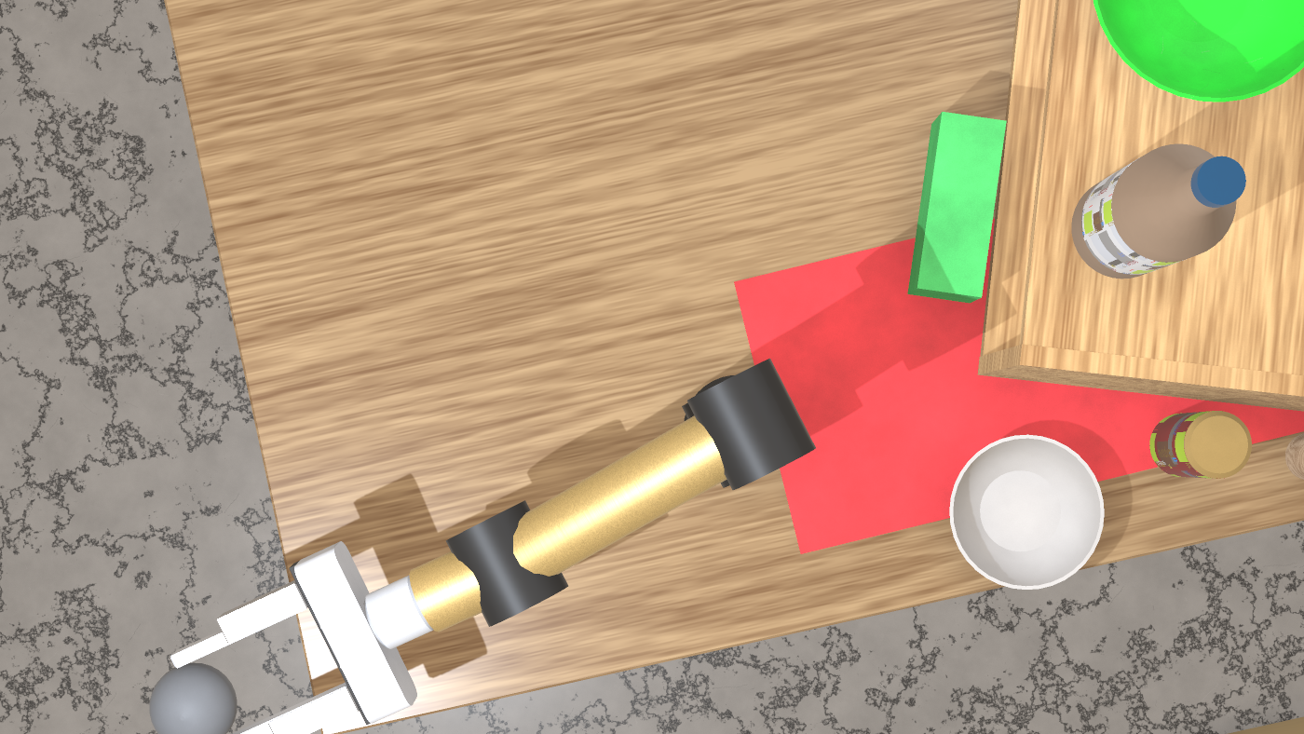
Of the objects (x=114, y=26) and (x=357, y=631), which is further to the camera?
(x=114, y=26)

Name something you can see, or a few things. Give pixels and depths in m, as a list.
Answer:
- bowl [1026, 511]: 1.935 m
- ball [193, 701]: 1.758 m

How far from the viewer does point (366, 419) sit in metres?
1.943

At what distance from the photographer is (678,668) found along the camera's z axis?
9.336 feet

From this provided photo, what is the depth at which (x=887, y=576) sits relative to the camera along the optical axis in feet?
6.359

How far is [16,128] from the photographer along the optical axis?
9.417 ft

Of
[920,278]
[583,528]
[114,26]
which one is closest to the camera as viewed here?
[583,528]

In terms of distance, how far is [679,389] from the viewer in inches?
76.54

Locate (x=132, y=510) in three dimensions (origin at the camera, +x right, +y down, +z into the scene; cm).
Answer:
(-63.9, 17.7, 285.3)

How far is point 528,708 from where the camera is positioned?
9.330ft

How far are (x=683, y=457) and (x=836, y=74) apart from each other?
0.441 metres

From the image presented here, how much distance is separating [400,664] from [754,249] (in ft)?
1.515

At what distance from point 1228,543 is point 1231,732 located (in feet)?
0.759

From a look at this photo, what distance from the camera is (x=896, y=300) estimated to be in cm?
194.5

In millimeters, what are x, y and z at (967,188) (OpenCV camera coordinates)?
(255, -144, 1877)

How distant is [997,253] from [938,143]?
0.379 ft

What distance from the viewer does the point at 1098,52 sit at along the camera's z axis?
1.728 meters

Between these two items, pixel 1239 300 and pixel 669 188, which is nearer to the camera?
pixel 1239 300
